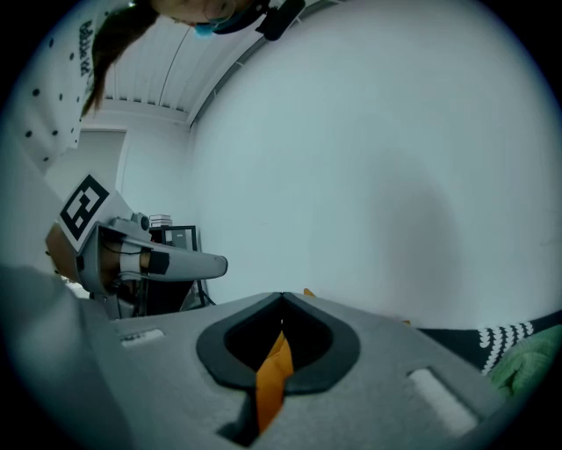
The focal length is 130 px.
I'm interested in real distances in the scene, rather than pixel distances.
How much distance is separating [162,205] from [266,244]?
1.694 metres

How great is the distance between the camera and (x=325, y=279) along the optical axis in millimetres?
490

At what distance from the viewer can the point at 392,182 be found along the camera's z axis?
32.8 centimetres

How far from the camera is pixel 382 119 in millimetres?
313

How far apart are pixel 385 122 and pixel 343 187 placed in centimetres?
27.8

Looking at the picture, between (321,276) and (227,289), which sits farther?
(227,289)

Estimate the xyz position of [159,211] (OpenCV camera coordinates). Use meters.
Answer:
(-1.601, -0.183, 1.365)

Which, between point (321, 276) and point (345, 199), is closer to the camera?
point (345, 199)

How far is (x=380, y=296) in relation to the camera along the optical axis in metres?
0.357

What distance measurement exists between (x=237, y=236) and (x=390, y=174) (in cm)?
86.1

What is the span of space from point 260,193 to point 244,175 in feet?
0.654

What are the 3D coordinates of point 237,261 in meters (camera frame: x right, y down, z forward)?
(-0.309, 0.252, 0.883)

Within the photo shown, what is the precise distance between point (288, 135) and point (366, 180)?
41.5cm

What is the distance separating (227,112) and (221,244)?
3.849ft

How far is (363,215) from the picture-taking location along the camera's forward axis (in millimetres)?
396

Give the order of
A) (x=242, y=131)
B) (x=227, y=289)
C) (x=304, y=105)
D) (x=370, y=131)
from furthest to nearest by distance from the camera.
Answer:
(x=227, y=289) → (x=242, y=131) → (x=304, y=105) → (x=370, y=131)

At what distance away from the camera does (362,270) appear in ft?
1.321

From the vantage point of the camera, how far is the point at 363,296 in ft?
1.293

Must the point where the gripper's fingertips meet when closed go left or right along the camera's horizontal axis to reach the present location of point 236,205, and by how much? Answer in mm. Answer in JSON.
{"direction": "left", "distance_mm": 293}

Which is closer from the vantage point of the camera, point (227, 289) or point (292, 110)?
point (292, 110)

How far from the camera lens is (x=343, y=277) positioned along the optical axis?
444mm

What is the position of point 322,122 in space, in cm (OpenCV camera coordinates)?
(16.7, -42.1, 45.2)

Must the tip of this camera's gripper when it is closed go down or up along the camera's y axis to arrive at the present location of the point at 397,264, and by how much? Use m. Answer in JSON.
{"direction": "down", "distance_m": 0.068}

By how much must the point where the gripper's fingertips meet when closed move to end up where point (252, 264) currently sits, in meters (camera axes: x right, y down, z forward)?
(-0.171, 0.187, 0.669)

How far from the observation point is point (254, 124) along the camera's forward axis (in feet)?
2.335

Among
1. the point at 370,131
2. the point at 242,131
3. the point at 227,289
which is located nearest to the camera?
the point at 370,131

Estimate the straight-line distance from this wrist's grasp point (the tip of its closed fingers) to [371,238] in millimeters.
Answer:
407
